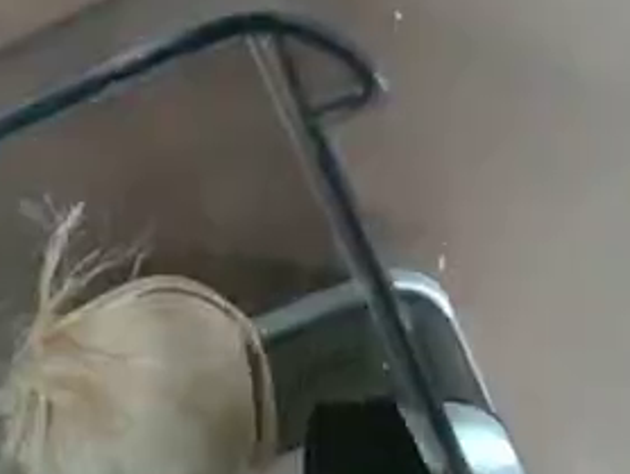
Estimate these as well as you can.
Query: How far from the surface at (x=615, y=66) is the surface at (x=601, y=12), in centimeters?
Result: about 1.4 cm
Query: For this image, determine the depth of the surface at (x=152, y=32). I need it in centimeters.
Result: about 18.7 cm
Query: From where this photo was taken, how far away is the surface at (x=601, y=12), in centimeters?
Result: about 20.0 cm
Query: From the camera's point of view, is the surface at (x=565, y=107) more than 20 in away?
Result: no
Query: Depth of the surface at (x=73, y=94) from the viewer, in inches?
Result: about 7.4 in
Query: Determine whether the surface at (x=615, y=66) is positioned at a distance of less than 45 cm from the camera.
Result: yes
